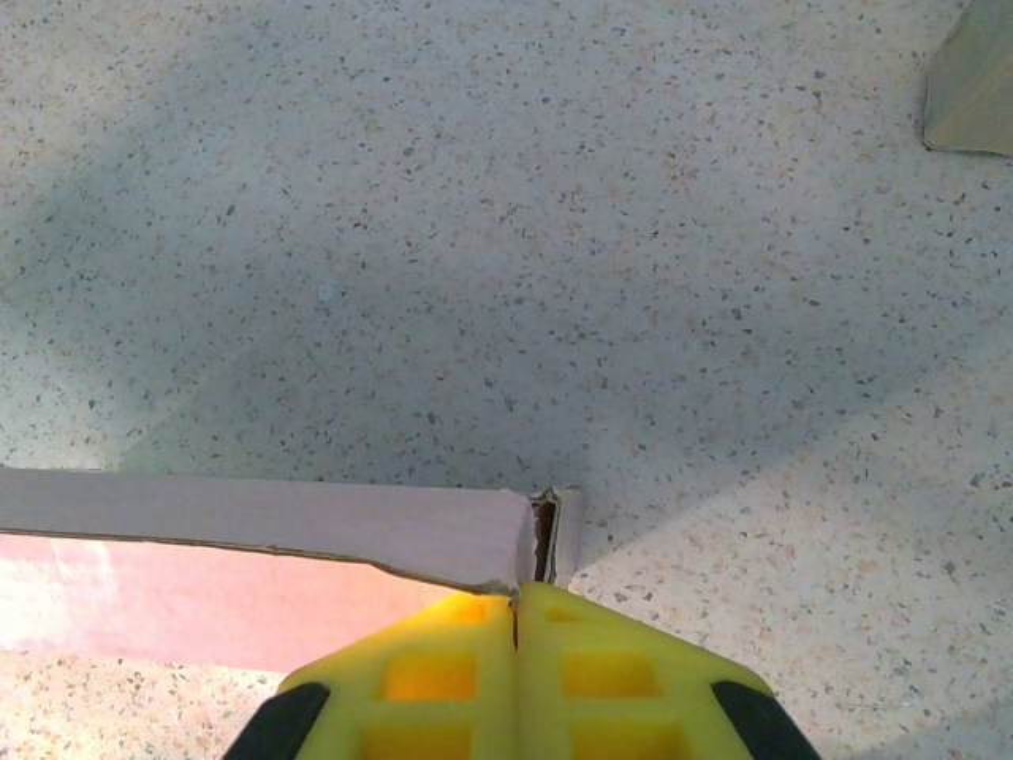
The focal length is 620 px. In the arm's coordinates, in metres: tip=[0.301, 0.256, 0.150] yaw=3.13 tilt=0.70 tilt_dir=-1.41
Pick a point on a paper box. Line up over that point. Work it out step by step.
Paper box: pixel (206, 570)
Spot straight below the gripper: (568, 568)
Offset right in the picture ≈ -0.047 m
Offset up in the picture ≈ 0.006 m
Picture right, in the arm's axes = (cos(yaw), sin(yaw)) = (cos(3.13), sin(3.13)) = (-1.000, 0.012)
Picture up, in the arm's axes = (-sin(yaw), cos(yaw)) = (-0.012, -1.000)
Move = offset right × picture right + offset up × picture up = -0.047 × (-1.000, 0.012) + 0.006 × (-0.012, -1.000) = (0.047, -0.007) m
Goal = tip + move = (0.301, 0.256) + (0.047, -0.007) = (0.348, 0.249) m
Distance to move = √(0.047² + (-0.007)²) = 0.048 m
Lined up to begin with (within 0.02 m)? 0.048 ≥ 0.02, so no
